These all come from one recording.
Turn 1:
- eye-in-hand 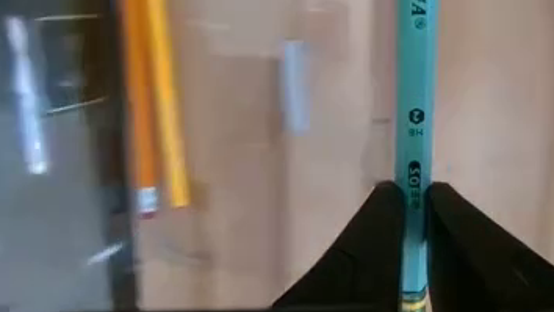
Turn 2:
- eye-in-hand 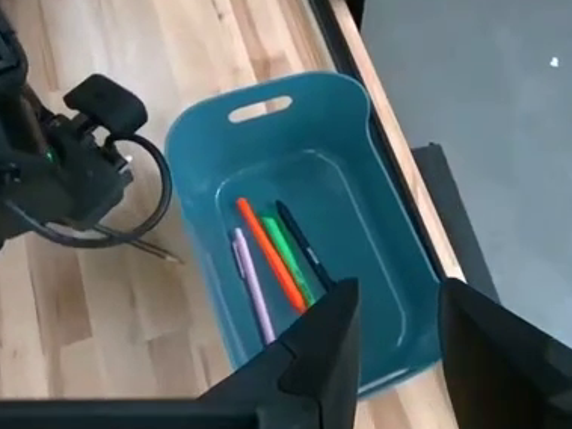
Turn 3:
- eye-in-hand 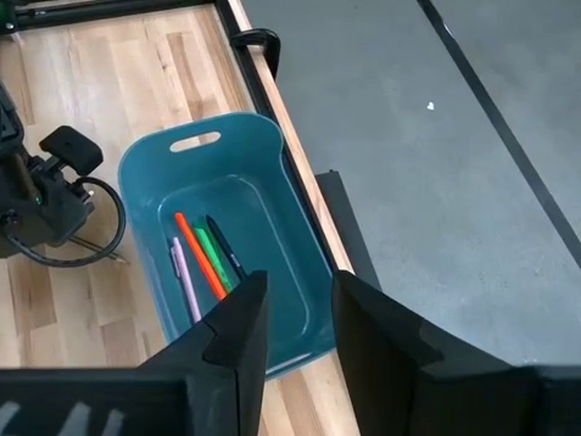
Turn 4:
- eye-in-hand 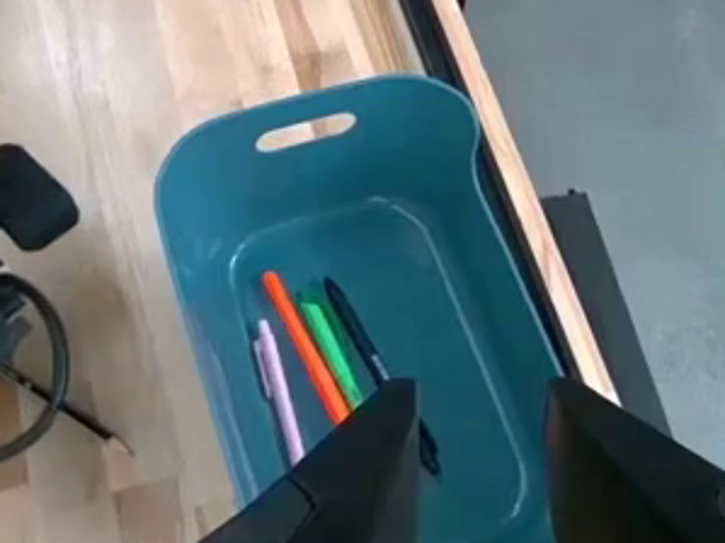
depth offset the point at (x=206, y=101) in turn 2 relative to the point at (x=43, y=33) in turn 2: -6.9 in
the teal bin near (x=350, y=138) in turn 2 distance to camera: 19.6 in
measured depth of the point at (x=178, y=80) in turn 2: 23.3 in
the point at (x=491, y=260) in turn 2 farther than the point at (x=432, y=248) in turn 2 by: 37.0 in
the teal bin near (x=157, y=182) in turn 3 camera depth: 19.0 in
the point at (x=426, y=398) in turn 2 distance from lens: 18.2 in
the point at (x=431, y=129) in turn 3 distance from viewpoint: 72.3 in
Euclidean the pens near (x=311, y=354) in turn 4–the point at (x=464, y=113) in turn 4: 7.1 in
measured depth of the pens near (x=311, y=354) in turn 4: 20.0 in
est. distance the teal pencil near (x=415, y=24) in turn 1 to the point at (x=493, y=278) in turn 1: 2.0 in
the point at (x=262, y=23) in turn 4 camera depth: 24.3 in
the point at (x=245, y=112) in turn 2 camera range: 20.4 in
